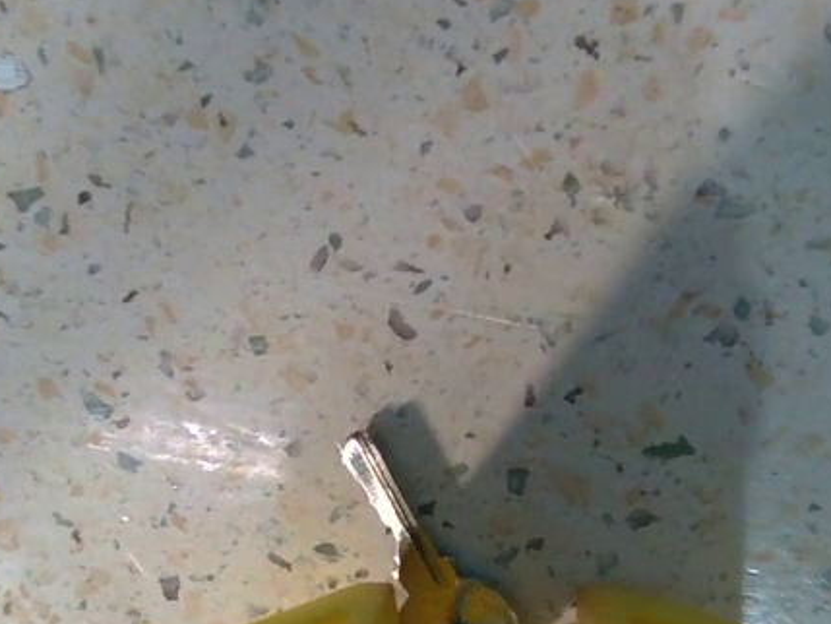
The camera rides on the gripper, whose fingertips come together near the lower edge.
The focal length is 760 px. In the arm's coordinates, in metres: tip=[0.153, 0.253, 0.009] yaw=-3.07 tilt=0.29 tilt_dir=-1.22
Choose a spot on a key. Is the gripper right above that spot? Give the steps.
Key: pixel (413, 547)
Spot straight below the gripper: (484, 622)
Error right in the image: about -0.008 m
Error up in the image: about 0.010 m
Image right, in the arm's axes = (cos(yaw), sin(yaw)) = (cos(-3.07), sin(-3.07)) = (-0.997, -0.072)
Image up, in the arm's axes = (-sin(yaw), cos(yaw)) = (0.072, -0.997)
Move = error right * image right + error up * image up = -0.008 * (-0.997, -0.072) + 0.010 * (0.072, -0.997) = (0.009, -0.009) m
Goal = tip + move = (0.153, 0.253) + (0.009, -0.009) = (0.162, 0.244) m
Length of the move = sqrt(0.009^2 + (-0.009)^2) = 0.013 m
Lined up (within 0.02 m)? 0.013 < 0.02, so yes
